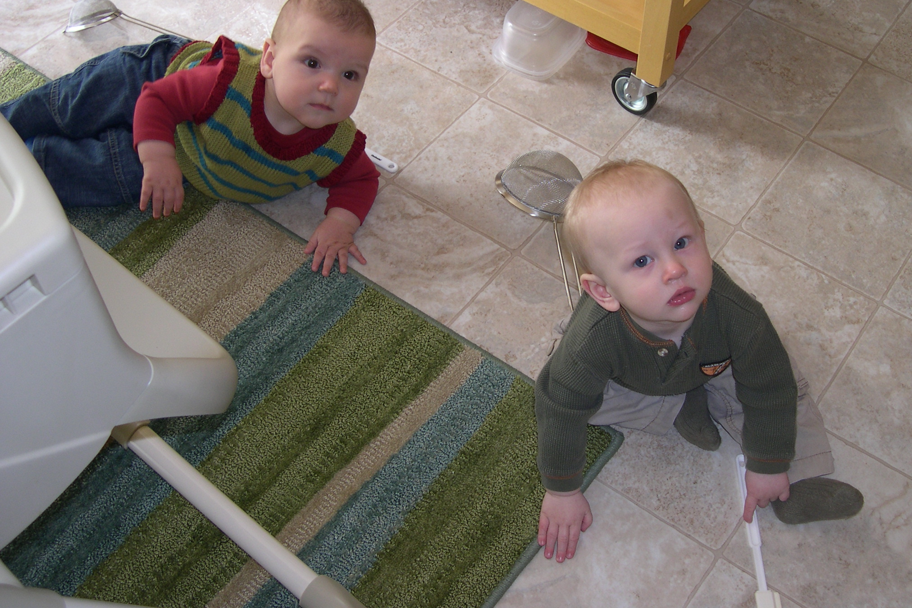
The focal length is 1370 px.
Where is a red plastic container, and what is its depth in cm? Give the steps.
Pixel: (630, 54)
Edge pixels: (586, 44), (685, 41)
Size in pixels = sqrt((685 - 586)^2 + (44 - 41)^2) = 99 px
Actual size ≈ 17.3 cm
Distance from the camera = focal length * actual size / size in pixels = 1370 * 17.3 / 99 = 239.4 cm
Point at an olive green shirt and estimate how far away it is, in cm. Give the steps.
Pixel: (665, 375)
Edge pixels: (536, 393), (788, 362)
Size in pixels = sqrt((788 - 536)^2 + (393 - 362)^2) = 254 px
Actual size ≈ 33.4 cm
Distance from the camera = focal length * actual size / size in pixels = 1370 * 33.4 / 254 = 180.1 cm
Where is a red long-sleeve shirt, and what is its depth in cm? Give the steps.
Pixel: (193, 103)
Edge pixels: (143, 89), (375, 187)
Size in pixels = sqrt((375 - 143)^2 + (187 - 89)^2) = 252 px
Actual size ≈ 37.2 cm
Distance from the camera = focal length * actual size / size in pixels = 1370 * 37.2 / 252 = 202.2 cm
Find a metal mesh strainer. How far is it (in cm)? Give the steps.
Pixel: (542, 192)
Edge pixels: (527, 153), (572, 307)
Size in pixels = sqrt((572 - 527)^2 + (307 - 153)^2) = 160 px
Actual size ≈ 25.4 cm
Distance from the camera = focal length * actual size / size in pixels = 1370 * 25.4 / 160 = 217.5 cm
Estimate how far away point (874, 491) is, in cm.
189.7
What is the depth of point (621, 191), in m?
1.670
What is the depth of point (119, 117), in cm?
211.1
